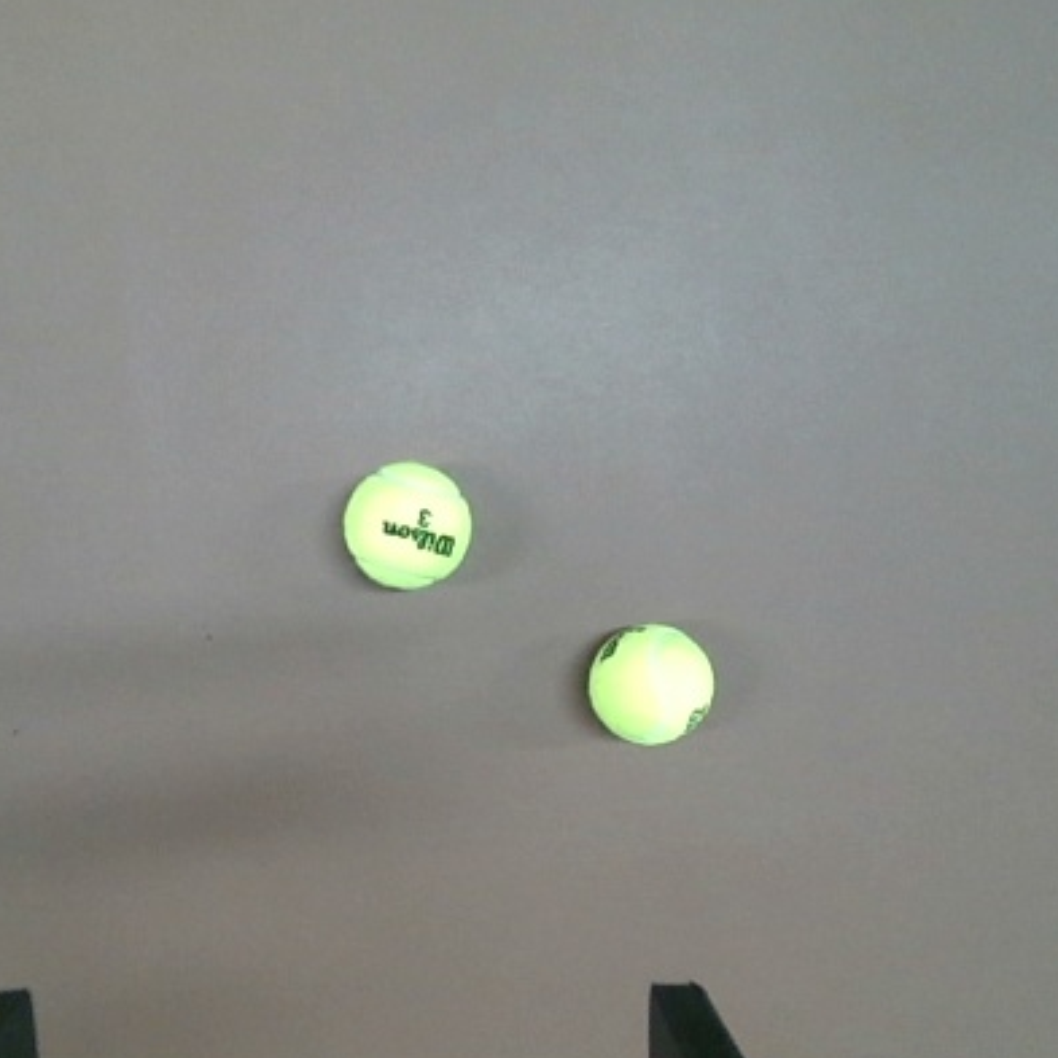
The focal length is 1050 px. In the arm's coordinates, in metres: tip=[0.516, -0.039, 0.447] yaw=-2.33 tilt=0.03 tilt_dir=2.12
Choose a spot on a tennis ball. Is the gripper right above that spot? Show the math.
Tennis ball: pixel (410, 520)
Spot straight below the gripper: (392, 616)
Gap right in the image ≈ 0.011 m
Gap up in the image ≈ 0.058 m
Image right, in the arm's axes = (cos(yaw), sin(yaw)) = (cos(-2.33), sin(-2.33)) = (-0.688, -0.725)
Image up, in the arm's axes = (-sin(yaw), cos(yaw)) = (0.725, -0.688)
Move = gap right × image right + gap up × image up = 0.011 × (-0.688, -0.725) + 0.058 × (0.725, -0.688) = (0.034, -0.048) m
New position = tip + move = (0.516, -0.039) + (0.034, -0.048) = (0.550, -0.087) m
Length of the move = √(0.034² + (-0.048)²) = 0.059 m
Lined up (within 0.02 m)? 0.059 ≥ 0.02, so no
